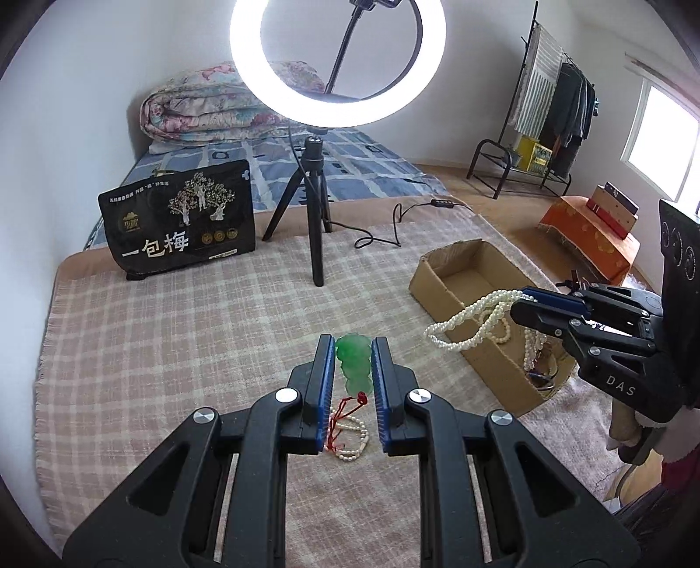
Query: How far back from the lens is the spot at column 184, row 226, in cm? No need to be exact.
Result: 32 cm.
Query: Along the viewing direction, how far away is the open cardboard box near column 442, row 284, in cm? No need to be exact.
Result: Approximately 32 cm.
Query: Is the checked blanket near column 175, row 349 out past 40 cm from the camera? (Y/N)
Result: N
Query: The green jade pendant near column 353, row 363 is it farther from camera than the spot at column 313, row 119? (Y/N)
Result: N
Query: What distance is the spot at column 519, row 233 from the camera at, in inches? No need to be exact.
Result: It's roughly 54 in from the lens.
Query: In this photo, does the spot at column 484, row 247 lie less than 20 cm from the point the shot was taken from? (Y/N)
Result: N
